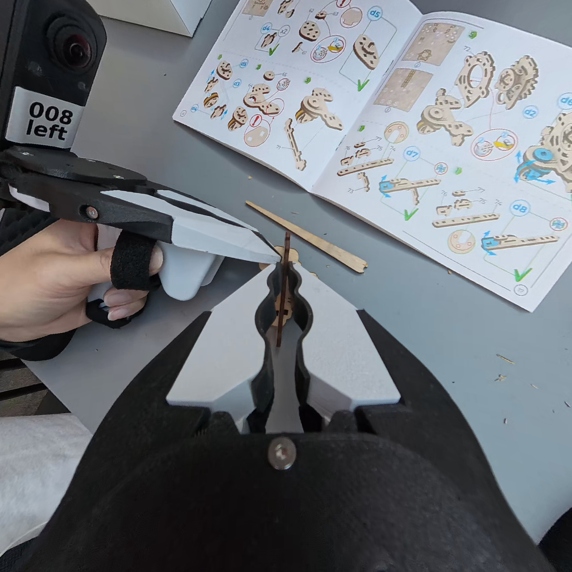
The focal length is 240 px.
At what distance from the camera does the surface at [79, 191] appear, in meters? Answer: 0.116 m
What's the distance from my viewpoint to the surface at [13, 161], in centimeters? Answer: 12.1 cm
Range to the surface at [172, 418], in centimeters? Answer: 6.0 cm
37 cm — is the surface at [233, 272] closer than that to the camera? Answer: Yes
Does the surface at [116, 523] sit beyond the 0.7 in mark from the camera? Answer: Yes
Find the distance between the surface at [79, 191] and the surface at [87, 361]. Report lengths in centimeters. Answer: 17.7 cm
